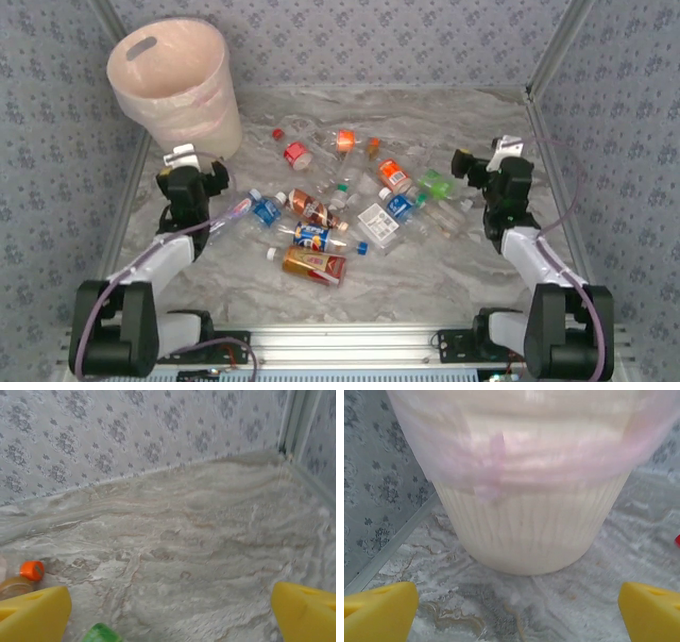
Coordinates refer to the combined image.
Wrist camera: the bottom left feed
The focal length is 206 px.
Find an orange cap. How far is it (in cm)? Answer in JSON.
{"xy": [31, 570], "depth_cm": 30.0}
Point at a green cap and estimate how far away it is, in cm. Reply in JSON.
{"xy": [99, 634], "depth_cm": 19.8}
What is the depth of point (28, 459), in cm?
45.2
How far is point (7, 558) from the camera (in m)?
0.367
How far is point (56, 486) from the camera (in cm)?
50.7
